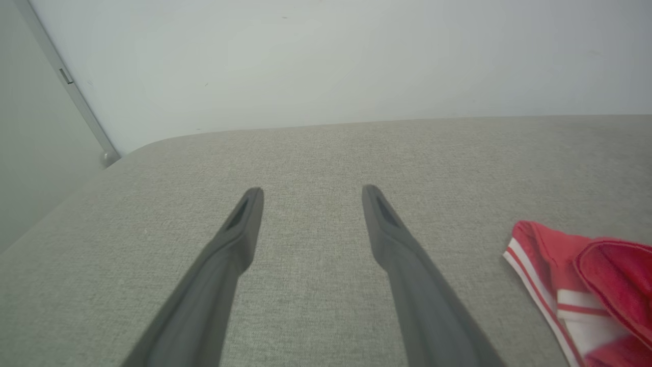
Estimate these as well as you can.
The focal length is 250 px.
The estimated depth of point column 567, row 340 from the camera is 14 cm.
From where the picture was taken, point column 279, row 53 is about 54 cm away.
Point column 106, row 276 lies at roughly 20 cm from the camera.
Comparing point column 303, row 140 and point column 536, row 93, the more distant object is point column 536, row 93.
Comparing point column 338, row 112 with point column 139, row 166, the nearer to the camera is point column 139, row 166.
